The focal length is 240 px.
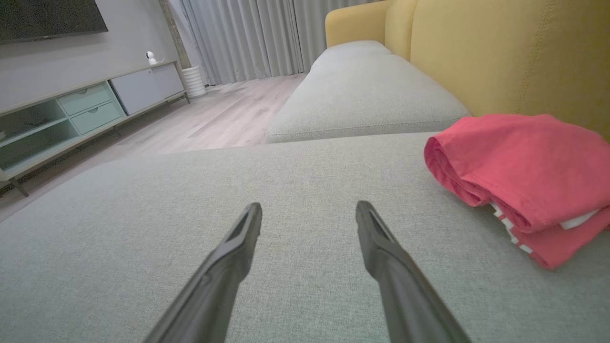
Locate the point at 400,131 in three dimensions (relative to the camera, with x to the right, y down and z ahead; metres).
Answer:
(0.230, -0.143, 0.569)

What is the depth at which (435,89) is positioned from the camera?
675 mm

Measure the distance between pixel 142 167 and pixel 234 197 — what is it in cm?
29.7

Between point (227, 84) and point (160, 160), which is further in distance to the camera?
point (227, 84)

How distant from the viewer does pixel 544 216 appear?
168 millimetres

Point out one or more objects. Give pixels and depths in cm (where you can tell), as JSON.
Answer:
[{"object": "dark TV", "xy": [47, 16]}, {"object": "low cabinet", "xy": [86, 104], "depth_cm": 175.6}]

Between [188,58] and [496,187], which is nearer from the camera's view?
[496,187]

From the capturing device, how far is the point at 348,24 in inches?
91.86

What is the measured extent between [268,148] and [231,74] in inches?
152.63

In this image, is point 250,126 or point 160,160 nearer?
point 160,160

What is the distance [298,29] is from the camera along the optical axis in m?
3.191

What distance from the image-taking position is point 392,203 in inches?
10.13

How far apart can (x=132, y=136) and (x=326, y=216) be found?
2479mm

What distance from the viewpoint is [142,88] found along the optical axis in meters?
2.246

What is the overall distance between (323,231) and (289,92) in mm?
2558

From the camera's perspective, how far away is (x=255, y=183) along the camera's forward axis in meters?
0.332

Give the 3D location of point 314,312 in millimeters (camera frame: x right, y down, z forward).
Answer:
(7, 94, 181)

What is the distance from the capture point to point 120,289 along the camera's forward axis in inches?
8.94
